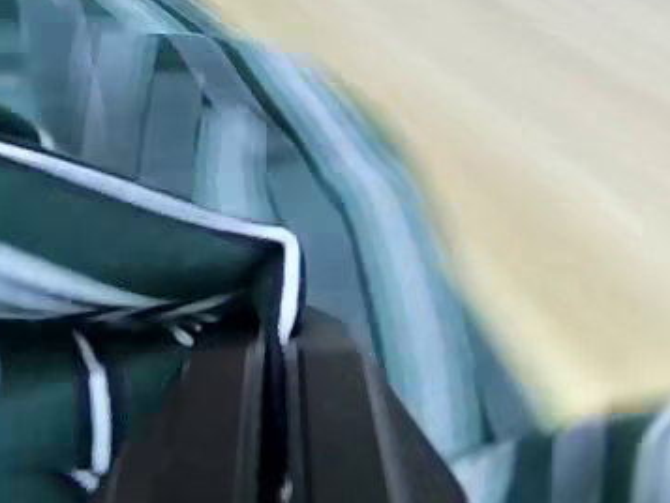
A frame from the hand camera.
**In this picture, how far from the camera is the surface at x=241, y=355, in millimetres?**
74 mm

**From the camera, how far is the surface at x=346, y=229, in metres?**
0.160 m

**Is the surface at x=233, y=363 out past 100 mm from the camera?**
no

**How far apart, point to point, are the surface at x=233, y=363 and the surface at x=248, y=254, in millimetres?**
22 mm

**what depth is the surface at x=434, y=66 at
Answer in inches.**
11.5 in

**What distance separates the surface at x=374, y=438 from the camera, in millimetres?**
65 mm

